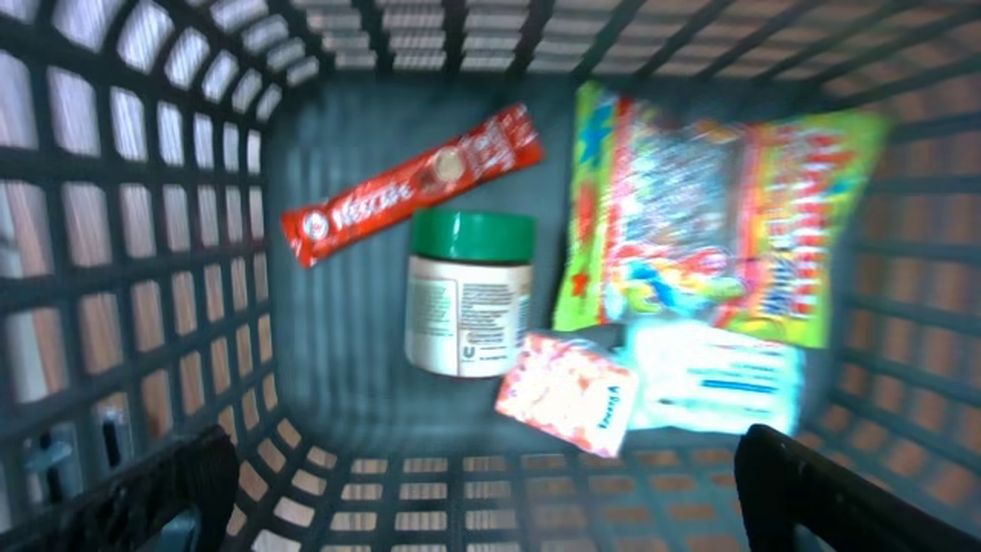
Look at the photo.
Prompt: State whether the candy bag at 813,152 appears left or right of the gripper.
Response: Right

Prompt: Robot: what's my move to the orange plastic packet at 498,147 in my own frame, on all axes? I need it in inches.
Response: 0.2 inches to the right, 0.5 inches up and 8.6 inches forward

Prompt: how far do I still have to push forward to be even with the candy bag at 813,152
I need it in inches.
Response: 9.0 inches

